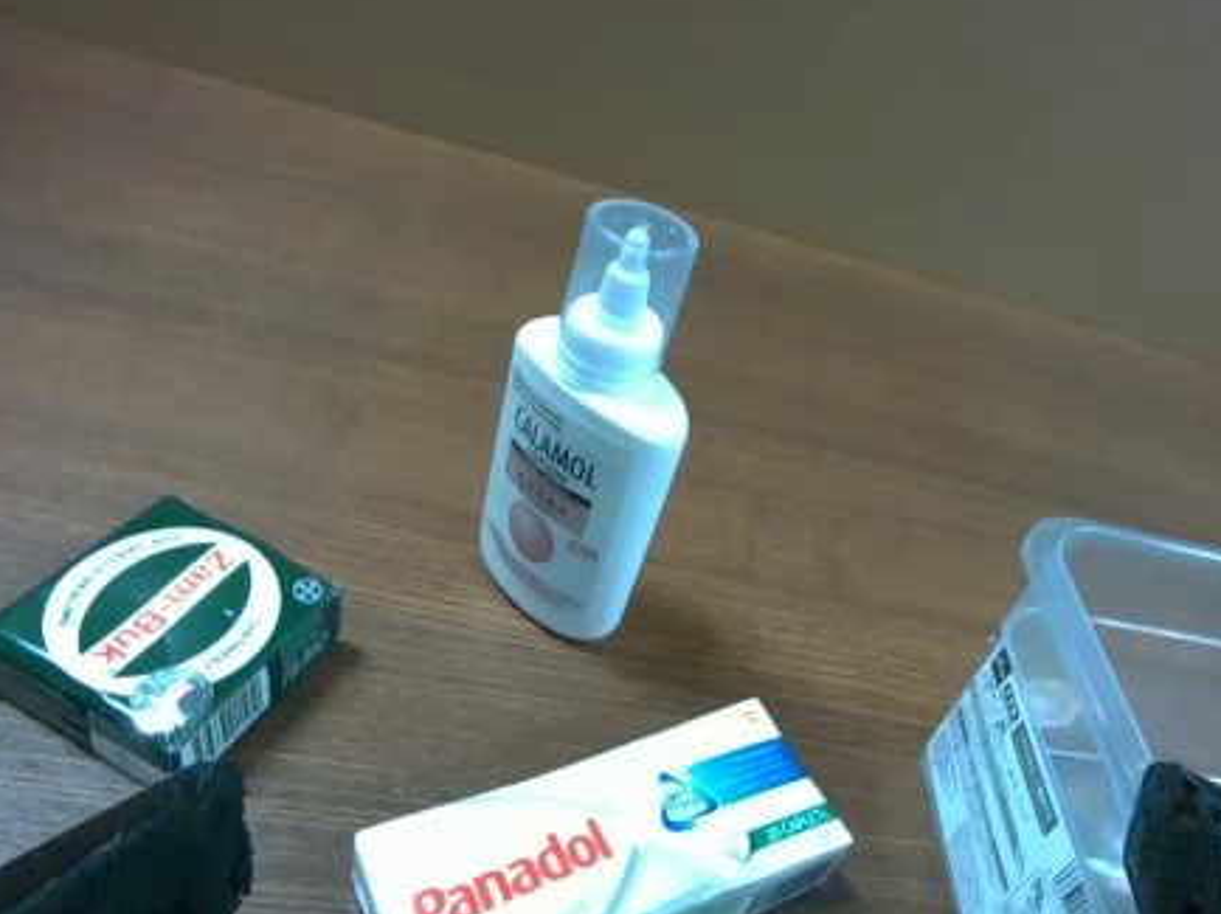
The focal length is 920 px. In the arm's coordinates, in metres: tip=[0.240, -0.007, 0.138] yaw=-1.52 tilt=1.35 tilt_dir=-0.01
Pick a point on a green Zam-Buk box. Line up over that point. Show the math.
Green Zam-Buk box: at (150, 651)
Spot straight below the gripper: below the image
Error right in the image ≈ -0.107 m
Error up in the image ≈ 0.099 m
Image right, in the arm's axes = (cos(yaw), sin(yaw)) = (cos(-1.52), sin(-1.52)) = (0.051, -0.999)
Image up, in the arm's axes = (-sin(yaw), cos(yaw)) = (0.999, 0.051)
Move = error right * image right + error up * image up = -0.107 * (0.051, -0.999) + 0.099 * (0.999, 0.051) = (0.093, 0.112) m
Goal = tip + move = (0.240, -0.007) + (0.093, 0.112) = (0.333, 0.105) m
Distance to move = sqrt(0.093^2 + 0.112^2) = 0.146 m
Lined up to begin with (within 0.02 m)? 0.146 >= 0.02, so no
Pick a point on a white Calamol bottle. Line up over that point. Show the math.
White Calamol bottle: at (595, 426)
Spot straight below the gripper: below the image
Error right in the image ≈ -0.010 m
Error up in the image ≈ 0.151 m
Image right, in the arm's axes = (cos(yaw), sin(yaw)) = (cos(-1.52), sin(-1.52)) = (0.051, -0.999)
Image up, in the arm's axes = (-sin(yaw), cos(yaw)) = (0.999, 0.051)
Move = error right * image right + error up * image up = -0.010 * (0.051, -0.999) + 0.151 * (0.999, 0.051) = (0.150, 0.018) m
Goal = tip + move = (0.240, -0.007) + (0.150, 0.018) = (0.390, 0.011) m
Distance to move = sqrt(0.150^2 + 0.018^2) = 0.151 m
Lined up to begin with (within 0.02 m)? 0.151 >= 0.02, so no
